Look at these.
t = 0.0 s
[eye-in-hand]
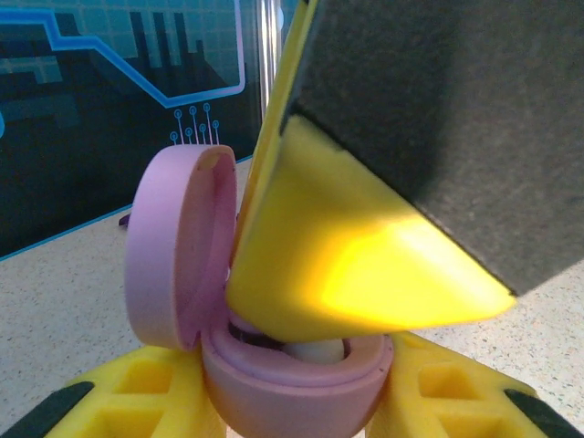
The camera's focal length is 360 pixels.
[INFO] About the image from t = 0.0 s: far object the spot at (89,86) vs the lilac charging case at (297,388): The spot at (89,86)
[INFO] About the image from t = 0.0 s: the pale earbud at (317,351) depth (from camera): 6.0 cm
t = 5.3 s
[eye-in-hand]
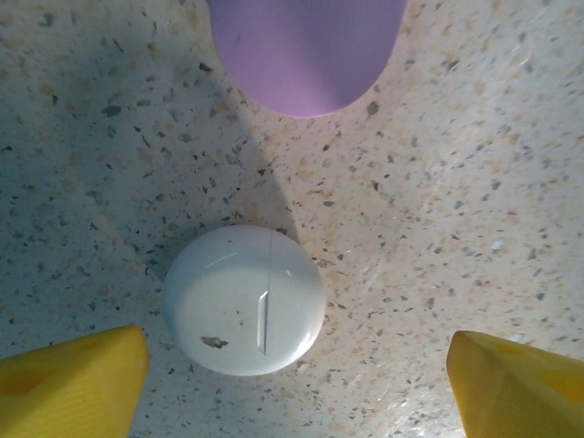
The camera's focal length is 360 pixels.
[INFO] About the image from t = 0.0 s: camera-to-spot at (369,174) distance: 3.6 cm
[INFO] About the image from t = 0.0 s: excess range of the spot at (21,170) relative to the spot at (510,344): 16.7 cm
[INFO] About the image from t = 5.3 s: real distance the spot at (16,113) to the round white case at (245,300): 8.4 cm
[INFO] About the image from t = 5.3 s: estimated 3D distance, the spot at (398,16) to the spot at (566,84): 6.4 cm
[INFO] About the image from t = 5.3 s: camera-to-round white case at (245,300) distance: 9.8 cm
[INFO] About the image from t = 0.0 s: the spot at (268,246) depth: 4.4 cm
